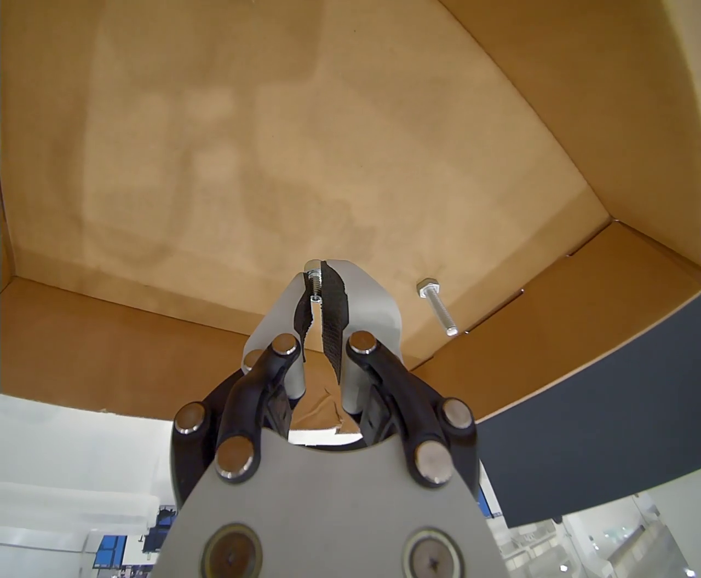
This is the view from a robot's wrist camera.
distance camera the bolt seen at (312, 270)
12.7 cm
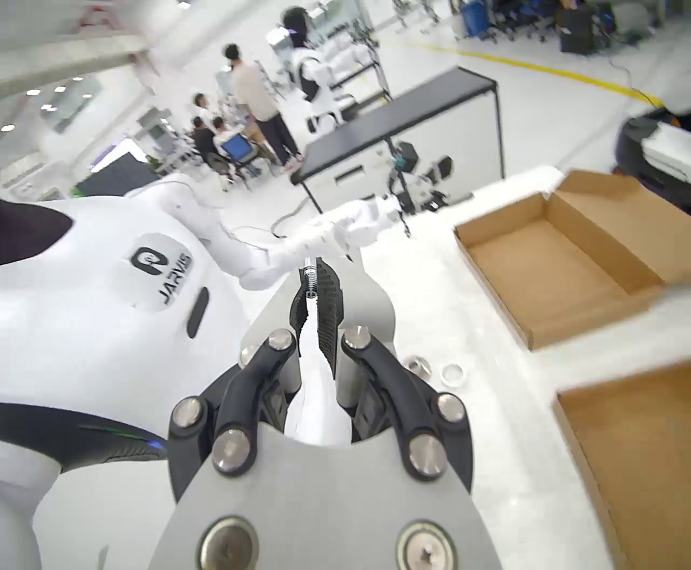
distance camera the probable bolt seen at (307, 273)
12.7 cm
